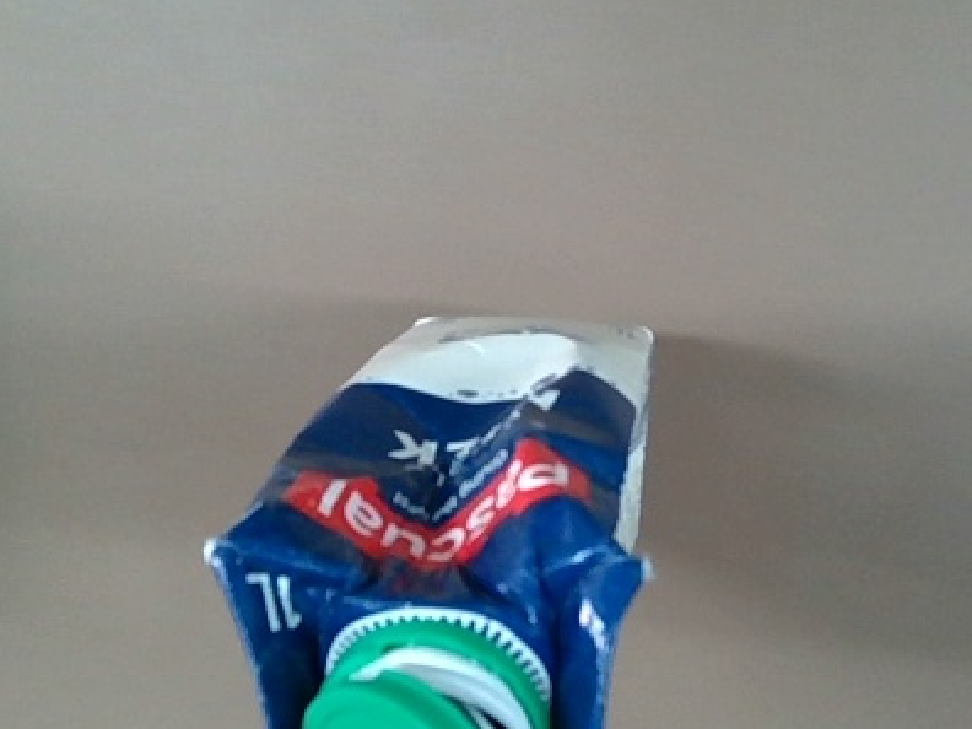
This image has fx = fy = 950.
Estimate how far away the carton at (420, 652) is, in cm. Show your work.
Actual span: about 4.6 cm
Opposite edges: (246, 649), (612, 657)
Span in the image = sqrt((612 - 246)^2 + (657 - 649)^2) = 366 px
Distance = focal length * actual span / span in the image = 950 * 4.6 / 366 = 11.9 cm
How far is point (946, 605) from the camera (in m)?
0.378
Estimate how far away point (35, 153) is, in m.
0.384
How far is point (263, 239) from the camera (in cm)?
38.0
